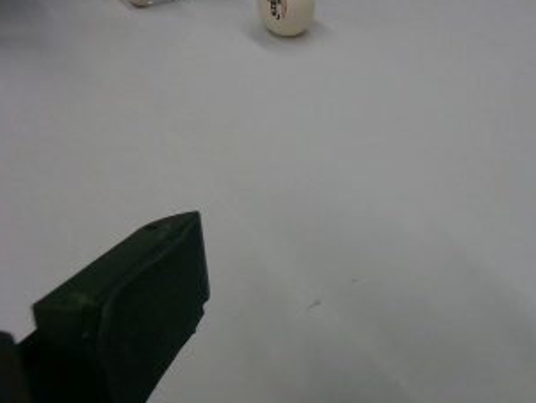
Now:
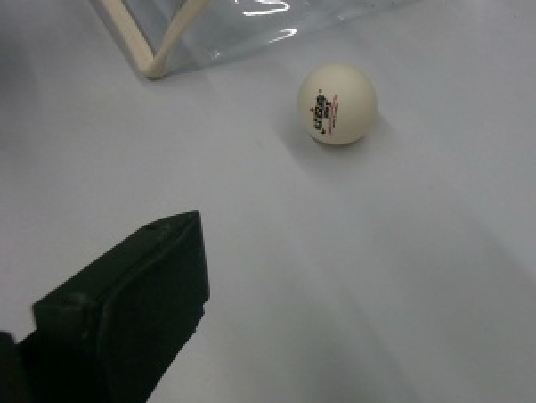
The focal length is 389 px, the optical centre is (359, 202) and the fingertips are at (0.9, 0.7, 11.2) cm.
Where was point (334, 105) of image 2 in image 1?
out of view
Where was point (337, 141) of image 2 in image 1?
[289, 31]
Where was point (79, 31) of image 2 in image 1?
out of view
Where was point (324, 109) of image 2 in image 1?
out of view
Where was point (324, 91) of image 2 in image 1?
out of view
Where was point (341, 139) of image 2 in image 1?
[292, 28]
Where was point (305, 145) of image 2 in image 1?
[265, 38]
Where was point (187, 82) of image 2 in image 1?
[167, 8]
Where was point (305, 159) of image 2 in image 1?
[266, 53]
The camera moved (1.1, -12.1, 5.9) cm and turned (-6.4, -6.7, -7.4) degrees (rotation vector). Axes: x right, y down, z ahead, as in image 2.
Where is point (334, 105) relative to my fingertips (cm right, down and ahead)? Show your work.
In image 1: out of view, so can't triangulate
Depth: about 17.6 cm
Right of the camera = (x - centre x) * depth / focal length = (334 - 359) * 17.6 / 389 = -1.1 cm
Down from the camera = (y - centre y) * depth / focal length = (105 - 202) * 17.6 / 389 = -4.4 cm
Offset = (right, down, depth) - fingertips = (-1.1, -4.4, 17.6) - (0.9, 0.7, 11.2) = (-2.0, -5.1, 6.4) cm
If I closed now, would that point be between the fingertips? no
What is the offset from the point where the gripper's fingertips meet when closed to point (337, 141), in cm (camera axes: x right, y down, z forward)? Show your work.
In image 1: (289, 31)
Lens distortion: small
Without the rotation = (289, 31) rotated by (6.4, 6.7, 7.4) degrees = (359, -27)
Shift in y = -27 - 141 = -168 px
Pixels from centre = -27 - 202 = -229 px
Depth = (focal length * move down - pixels from centre * move ahead) / shift = (389 * (-12.1) - (-229) * 5.9) / (-168) = (-4706.9 - (-1351.1)) / (-168) = -3355.8 / (-168) = 20.0 cm
Right of the camera = (x - centre x) * depth / focal length = (337 - 359) * 20.0 / 389 = -1.1 cm
Down from the camera = (y - centre y) * depth / focal length = (141 - 202) * 20.0 / 389 = -3.1 cm
Offset = (right, down, depth) - fingertips = (-1.1, -3.1, 20.0) - (0.9, 0.7, 11.2) = (-2.0, -3.8, 8.8) cm
If I closed now, would that point be between the fingertips? no
